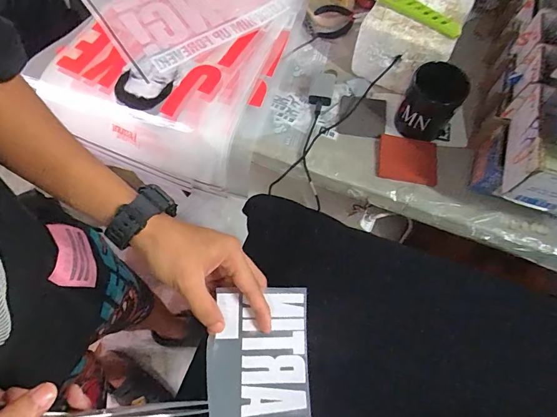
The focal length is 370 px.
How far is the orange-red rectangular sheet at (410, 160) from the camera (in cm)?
59.4
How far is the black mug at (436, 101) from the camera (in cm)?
57.8
